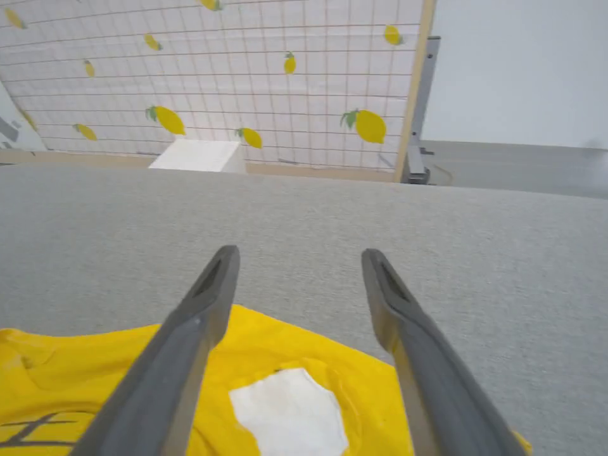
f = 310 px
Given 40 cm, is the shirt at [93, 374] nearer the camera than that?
yes
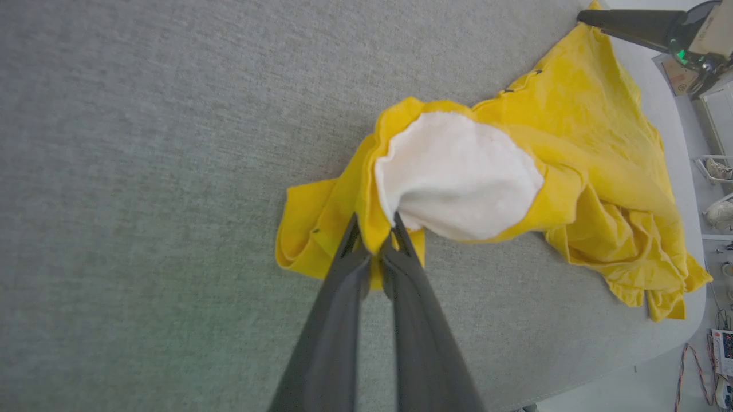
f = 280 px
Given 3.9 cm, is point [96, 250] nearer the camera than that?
no
